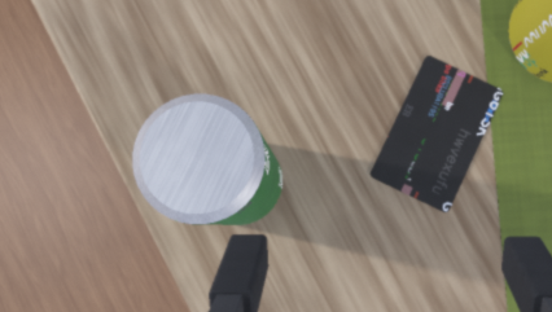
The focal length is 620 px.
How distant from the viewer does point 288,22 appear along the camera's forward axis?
0.392 m

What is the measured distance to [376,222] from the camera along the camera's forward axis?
374mm

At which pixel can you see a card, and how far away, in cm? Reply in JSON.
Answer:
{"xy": [437, 133], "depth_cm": 37.6}

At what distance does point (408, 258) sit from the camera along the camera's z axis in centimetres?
37.0

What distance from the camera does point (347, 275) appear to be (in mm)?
371

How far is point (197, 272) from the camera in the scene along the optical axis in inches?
14.88

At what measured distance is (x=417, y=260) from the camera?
14.54 inches

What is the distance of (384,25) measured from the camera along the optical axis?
0.387m

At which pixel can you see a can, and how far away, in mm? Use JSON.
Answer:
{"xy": [206, 163], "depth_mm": 249}
